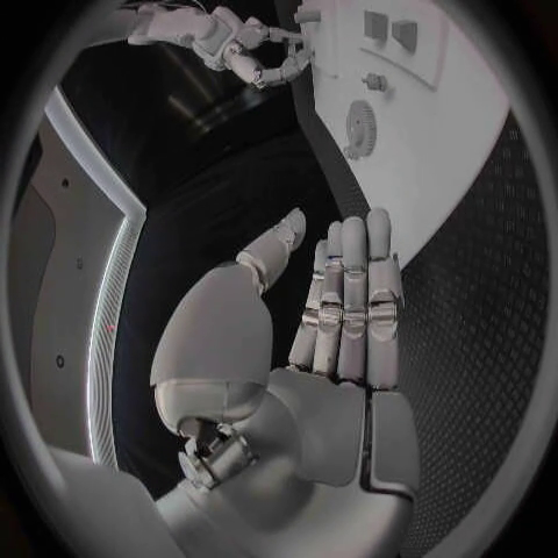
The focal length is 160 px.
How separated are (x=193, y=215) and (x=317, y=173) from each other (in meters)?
0.976

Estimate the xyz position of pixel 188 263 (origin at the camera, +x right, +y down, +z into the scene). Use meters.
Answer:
(-0.634, -0.083, 0.953)

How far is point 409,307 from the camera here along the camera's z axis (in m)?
0.156

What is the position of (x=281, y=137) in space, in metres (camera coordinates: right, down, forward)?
(0.002, -0.908, 1.063)

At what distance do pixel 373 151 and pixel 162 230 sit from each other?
1.573m

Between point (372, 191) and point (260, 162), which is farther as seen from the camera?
point (260, 162)

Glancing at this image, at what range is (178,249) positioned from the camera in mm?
1018

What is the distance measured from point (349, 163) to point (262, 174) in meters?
0.968

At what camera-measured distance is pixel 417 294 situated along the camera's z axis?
0.138 m

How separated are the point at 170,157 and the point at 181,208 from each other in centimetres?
42.9

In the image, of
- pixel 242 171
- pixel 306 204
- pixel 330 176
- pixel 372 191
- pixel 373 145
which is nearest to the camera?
pixel 373 145

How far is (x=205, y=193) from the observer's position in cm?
114.4

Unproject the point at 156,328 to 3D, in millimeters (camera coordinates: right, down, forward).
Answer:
(-875, 279, 859)

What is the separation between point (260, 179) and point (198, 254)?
1.999ft

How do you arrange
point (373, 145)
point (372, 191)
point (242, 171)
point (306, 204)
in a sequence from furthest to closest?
point (242, 171)
point (306, 204)
point (372, 191)
point (373, 145)

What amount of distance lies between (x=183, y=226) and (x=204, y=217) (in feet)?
0.714

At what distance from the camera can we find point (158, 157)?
0.969 metres

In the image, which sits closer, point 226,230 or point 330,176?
point 330,176

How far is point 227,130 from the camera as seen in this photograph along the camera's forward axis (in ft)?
3.298

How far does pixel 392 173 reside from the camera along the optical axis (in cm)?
13.5

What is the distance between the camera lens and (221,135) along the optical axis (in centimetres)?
103.2

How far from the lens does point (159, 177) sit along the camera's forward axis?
114.8 centimetres

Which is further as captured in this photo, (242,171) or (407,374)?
(242,171)
